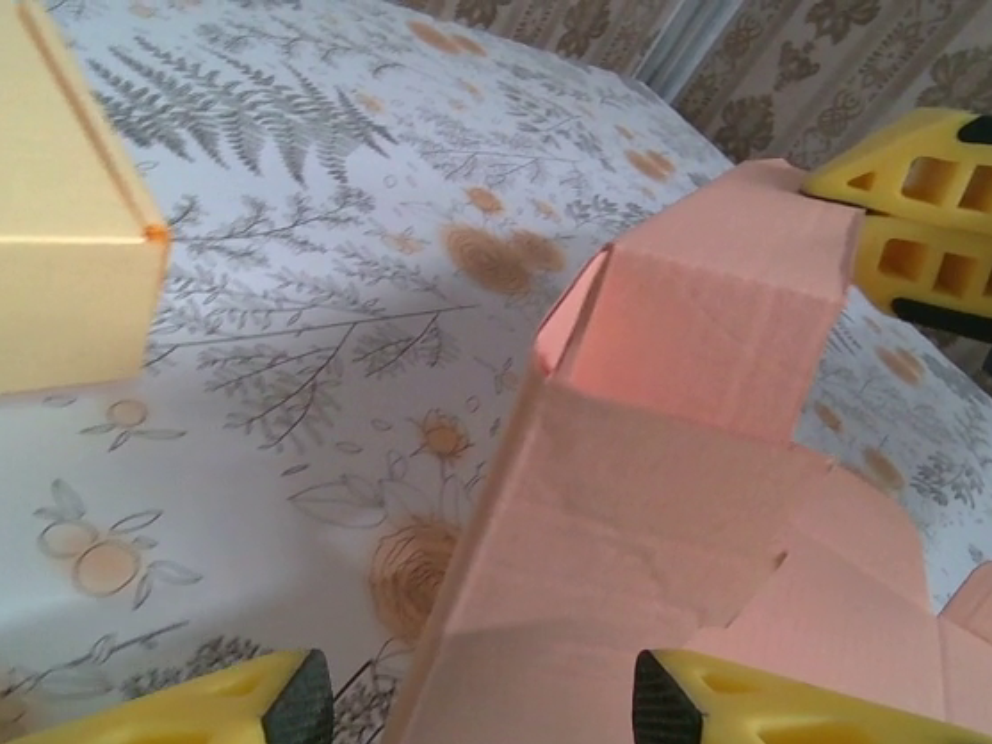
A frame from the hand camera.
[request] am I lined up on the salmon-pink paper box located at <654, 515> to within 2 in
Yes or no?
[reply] Yes.
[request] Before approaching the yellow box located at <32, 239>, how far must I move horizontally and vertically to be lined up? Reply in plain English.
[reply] The offset is 3.4 in to the left and 1.8 in up.
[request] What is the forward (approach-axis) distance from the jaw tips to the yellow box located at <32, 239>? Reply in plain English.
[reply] Something like 2.6 in.
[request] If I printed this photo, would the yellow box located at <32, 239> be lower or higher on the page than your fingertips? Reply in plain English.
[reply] In the photo, the yellow box located at <32, 239> appears higher than the fingertips.
